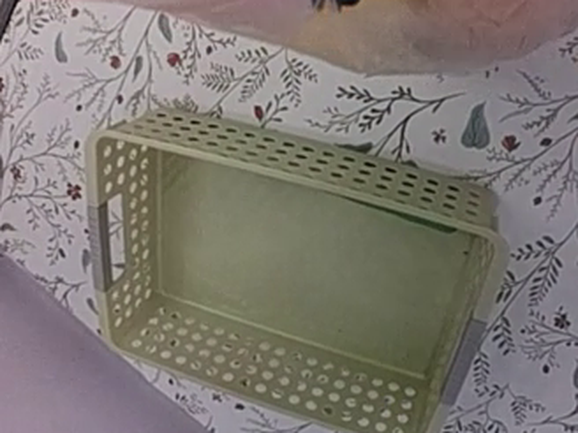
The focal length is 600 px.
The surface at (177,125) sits 43.0 centimeters from the camera.
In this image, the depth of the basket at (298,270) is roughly 49.7 centimeters.
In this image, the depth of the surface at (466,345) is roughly 37.6 centimeters.
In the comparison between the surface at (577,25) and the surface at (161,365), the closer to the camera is the surface at (577,25).
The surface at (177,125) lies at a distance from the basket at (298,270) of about 15.7 centimeters.
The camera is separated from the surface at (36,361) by 64.5 centimeters.
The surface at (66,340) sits 68.5 centimeters from the camera.
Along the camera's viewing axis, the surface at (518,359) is 46.3 centimeters out.
